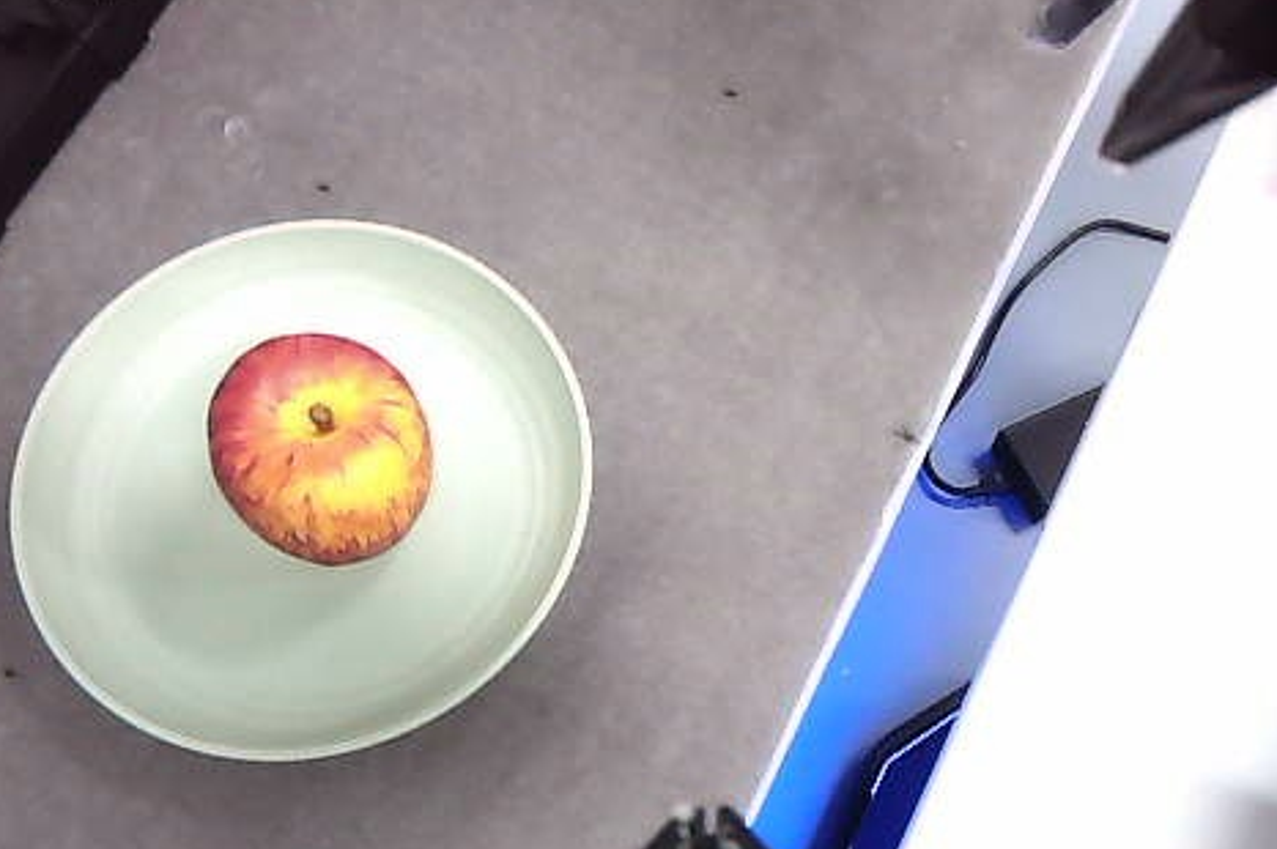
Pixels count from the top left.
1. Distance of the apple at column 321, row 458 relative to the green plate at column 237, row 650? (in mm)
I get 82 mm.
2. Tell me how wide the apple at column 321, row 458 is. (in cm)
The apple at column 321, row 458: about 7.0 cm.
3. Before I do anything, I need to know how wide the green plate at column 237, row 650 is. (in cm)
Something like 19.7 cm.
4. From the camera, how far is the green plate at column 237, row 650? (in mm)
Around 437 mm.
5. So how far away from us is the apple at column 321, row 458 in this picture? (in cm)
Around 40.4 cm.
